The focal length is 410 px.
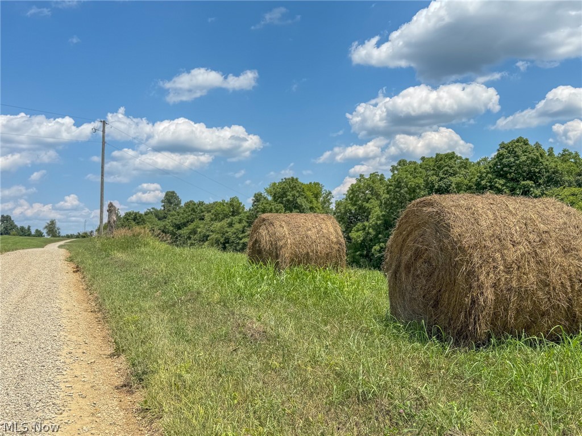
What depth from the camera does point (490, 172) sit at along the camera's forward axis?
54.4 feet

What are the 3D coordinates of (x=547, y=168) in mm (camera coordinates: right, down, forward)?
(9730, -1868, 15500)

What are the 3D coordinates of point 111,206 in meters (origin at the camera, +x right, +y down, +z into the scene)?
(-13.88, -0.90, 31.58)

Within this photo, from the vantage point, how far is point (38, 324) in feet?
24.2

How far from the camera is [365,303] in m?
7.64

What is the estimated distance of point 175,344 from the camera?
5539 millimetres

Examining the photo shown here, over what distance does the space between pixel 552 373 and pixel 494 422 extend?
1.29 m

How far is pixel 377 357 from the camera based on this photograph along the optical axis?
183 inches

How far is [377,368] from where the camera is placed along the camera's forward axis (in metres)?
4.30

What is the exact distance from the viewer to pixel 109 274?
11.6 m

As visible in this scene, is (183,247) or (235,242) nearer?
(183,247)

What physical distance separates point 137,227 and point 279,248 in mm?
12611

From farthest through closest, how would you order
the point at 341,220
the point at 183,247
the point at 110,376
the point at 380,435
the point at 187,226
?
the point at 187,226, the point at 341,220, the point at 183,247, the point at 110,376, the point at 380,435

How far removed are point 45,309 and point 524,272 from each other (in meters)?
8.86

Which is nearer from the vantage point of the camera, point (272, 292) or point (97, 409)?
point (97, 409)

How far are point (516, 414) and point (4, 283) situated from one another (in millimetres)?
12744

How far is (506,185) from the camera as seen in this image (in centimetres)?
1594

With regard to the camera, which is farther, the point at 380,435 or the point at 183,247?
the point at 183,247

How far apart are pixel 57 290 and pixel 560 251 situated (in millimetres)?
11105

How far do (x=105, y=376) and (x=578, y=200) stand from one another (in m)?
13.1

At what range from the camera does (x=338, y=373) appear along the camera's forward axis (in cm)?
432

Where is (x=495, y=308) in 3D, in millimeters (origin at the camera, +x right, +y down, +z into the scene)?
(2657, 1179, 5305)

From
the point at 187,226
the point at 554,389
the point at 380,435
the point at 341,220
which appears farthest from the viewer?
the point at 187,226
